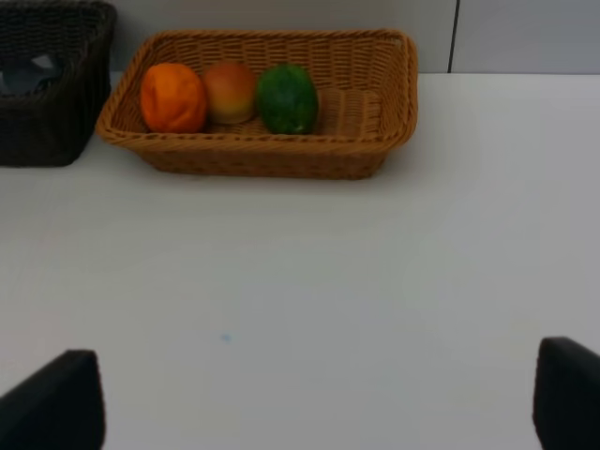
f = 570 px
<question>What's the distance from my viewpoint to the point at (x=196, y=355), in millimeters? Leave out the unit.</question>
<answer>435</answer>
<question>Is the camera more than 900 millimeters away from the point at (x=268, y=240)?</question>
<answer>no</answer>
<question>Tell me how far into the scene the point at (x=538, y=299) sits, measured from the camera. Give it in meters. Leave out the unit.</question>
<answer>0.448</answer>
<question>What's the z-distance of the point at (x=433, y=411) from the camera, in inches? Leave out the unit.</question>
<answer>15.5</answer>
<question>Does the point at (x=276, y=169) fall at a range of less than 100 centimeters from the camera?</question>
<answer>yes</answer>
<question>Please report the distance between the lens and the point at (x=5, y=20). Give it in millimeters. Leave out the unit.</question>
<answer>660</answer>
